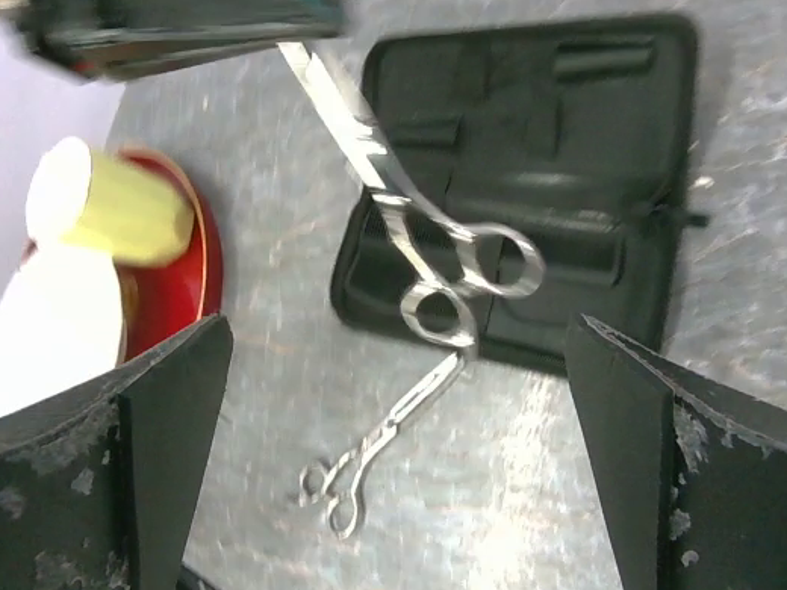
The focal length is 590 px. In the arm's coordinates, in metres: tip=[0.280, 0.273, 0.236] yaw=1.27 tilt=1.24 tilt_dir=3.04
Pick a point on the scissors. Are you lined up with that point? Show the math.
Scissors: pixel (350, 118)
Going straight down, the gripper lands at: (598, 392)
Gap right in the image ≈ -0.028 m
Gap up in the image ≈ 0.078 m
Image right, in the arm's axes = (cos(yaw), sin(yaw)) = (cos(1.27), sin(1.27)) = (0.296, 0.955)
Image up, in the arm's axes = (-sin(yaw), cos(yaw)) = (-0.955, 0.296)
Move = gap right * image right + gap up * image up = -0.028 * (0.296, 0.955) + 0.078 * (-0.955, 0.296) = (-0.083, -0.004) m
Target = tip + move = (0.280, 0.273) + (-0.083, -0.004) = (0.197, 0.269) m
Length of the move = sqrt((-0.083)^2 + (-0.004)^2) = 0.083 m
Lined up (within 0.02 m)? 0.083 >= 0.02, so no
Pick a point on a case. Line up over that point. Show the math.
Case: pixel (548, 132)
Going straight down, the gripper lands at: (598, 392)
Gap right in the image ≈ -0.007 m
Gap up in the image ≈ 0.154 m
Image right, in the arm's axes = (cos(yaw), sin(yaw)) = (cos(1.27), sin(1.27)) = (0.296, 0.955)
Image up, in the arm's axes = (-sin(yaw), cos(yaw)) = (-0.955, 0.296)
Move = gap right * image right + gap up * image up = -0.007 * (0.296, 0.955) + 0.154 * (-0.955, 0.296) = (-0.149, 0.039) m
Target = tip + move = (0.280, 0.273) + (-0.149, 0.039) = (0.131, 0.312) m
Length of the move = sqrt((-0.149)^2 + 0.039^2) = 0.154 m
Lined up before moving (within 0.02 m)? 0.154 >= 0.02, so no
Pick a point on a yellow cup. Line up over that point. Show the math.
Yellow cup: pixel (94, 200)
Going straight down, the gripper lands at: (598, 392)
Gap right in the image ≈ -0.325 m
Gap up in the image ≈ 0.147 m
Image right, in the arm's axes = (cos(yaw), sin(yaw)) = (cos(1.27), sin(1.27)) = (0.296, 0.955)
Image up, in the arm's axes = (-sin(yaw), cos(yaw)) = (-0.955, 0.296)
Move = gap right * image right + gap up * image up = -0.325 * (0.296, 0.955) + 0.147 * (-0.955, 0.296) = (-0.237, -0.267) m
Target = tip + move = (0.280, 0.273) + (-0.237, -0.267) = (0.043, 0.006) m
Length of the move = sqrt((-0.237)^2 + (-0.267)^2) = 0.357 m
Lined up before moving (within 0.02 m)? 0.357 >= 0.02, so no
